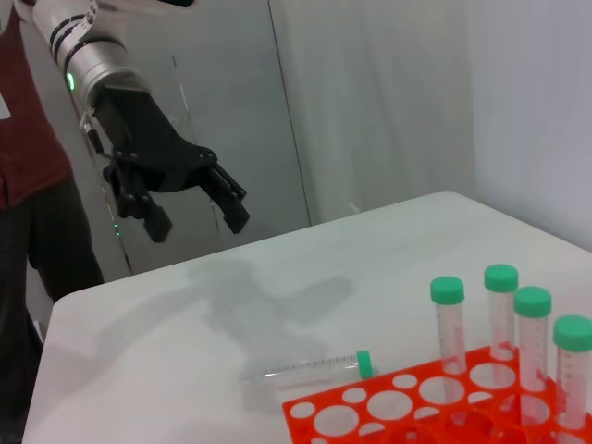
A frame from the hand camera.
In this photo, of the spot at pixel (x=105, y=214) and the spot at pixel (x=450, y=355), the more distant one is the spot at pixel (x=105, y=214).
The distance from the spot at pixel (x=451, y=225) to the spot at pixel (x=450, y=355) is 44.4 centimeters.
Of the spot at pixel (x=347, y=399) and the spot at pixel (x=64, y=277), the one sitting further away is the spot at pixel (x=64, y=277).
